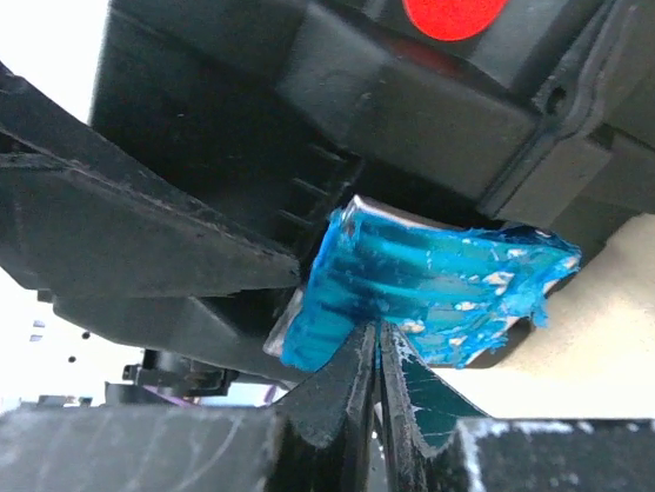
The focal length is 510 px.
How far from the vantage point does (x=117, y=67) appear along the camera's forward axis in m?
0.126

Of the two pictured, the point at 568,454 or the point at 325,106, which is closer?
the point at 568,454

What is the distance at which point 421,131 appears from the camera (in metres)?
0.119

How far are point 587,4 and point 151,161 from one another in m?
0.116

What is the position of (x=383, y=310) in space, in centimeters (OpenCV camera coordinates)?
(1.6, 1.8, 14.0)

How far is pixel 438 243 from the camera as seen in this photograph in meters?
0.126

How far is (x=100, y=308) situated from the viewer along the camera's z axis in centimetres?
16.7

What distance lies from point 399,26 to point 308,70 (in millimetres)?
24

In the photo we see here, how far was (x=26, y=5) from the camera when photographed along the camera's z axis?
0.542 m

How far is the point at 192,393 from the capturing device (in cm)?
40.0

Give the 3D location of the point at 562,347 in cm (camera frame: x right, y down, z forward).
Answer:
(11.3, 4.9, 23.4)

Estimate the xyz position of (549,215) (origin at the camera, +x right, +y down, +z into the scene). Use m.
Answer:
(0.061, -0.008, 0.135)

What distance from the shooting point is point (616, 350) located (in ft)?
0.682

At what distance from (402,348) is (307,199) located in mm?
54

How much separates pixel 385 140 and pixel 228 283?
0.175ft

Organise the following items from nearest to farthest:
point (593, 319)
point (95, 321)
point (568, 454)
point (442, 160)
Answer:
1. point (568, 454)
2. point (442, 160)
3. point (95, 321)
4. point (593, 319)

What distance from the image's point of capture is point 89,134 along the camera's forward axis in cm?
10.8

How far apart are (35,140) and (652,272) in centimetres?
21.7

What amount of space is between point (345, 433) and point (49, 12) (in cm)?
61.7

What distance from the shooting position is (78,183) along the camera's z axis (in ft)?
0.349

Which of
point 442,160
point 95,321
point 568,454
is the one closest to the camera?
point 568,454

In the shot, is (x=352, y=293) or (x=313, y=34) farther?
(x=352, y=293)

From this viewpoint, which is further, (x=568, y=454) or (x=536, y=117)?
(x=536, y=117)
